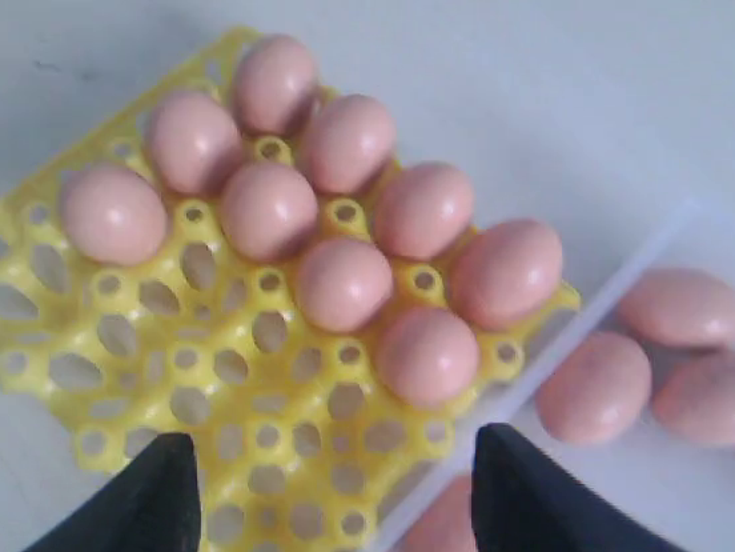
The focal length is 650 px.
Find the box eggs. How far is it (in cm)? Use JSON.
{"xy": [594, 387], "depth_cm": 27.8}
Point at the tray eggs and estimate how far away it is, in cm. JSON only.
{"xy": [341, 283], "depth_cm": 26.2}
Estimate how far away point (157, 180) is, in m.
0.291
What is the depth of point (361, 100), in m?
0.288
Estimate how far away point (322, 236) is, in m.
0.281
